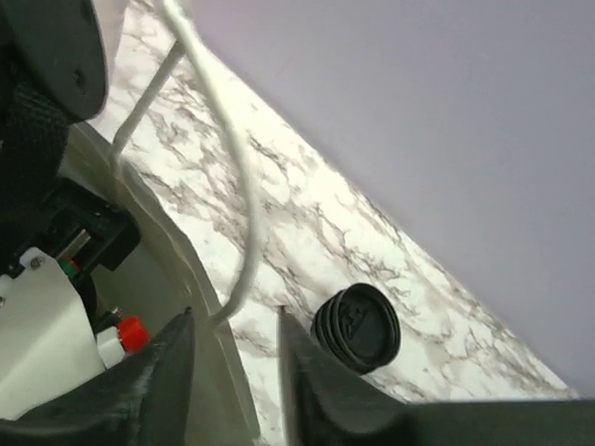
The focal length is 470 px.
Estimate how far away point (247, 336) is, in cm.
49.5
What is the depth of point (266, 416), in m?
0.46
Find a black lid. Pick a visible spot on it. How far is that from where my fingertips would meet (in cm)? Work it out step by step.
Where the fingertips would meet: pixel (233, 325), depth ≈ 14.9 cm
Black lid: pixel (356, 325), depth ≈ 50.4 cm
Forward = object depth − fingertip depth = 50.4 − 14.9 = 35.5 cm
Right of the fingertips ≈ 11.9 cm
Down from the fingertips ≈ 4.7 cm
Straight-line distance = √(forward² + right² + down²) = √(35.5² + 11.9² + 4.7²) = 37.7 cm
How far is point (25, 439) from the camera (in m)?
0.05
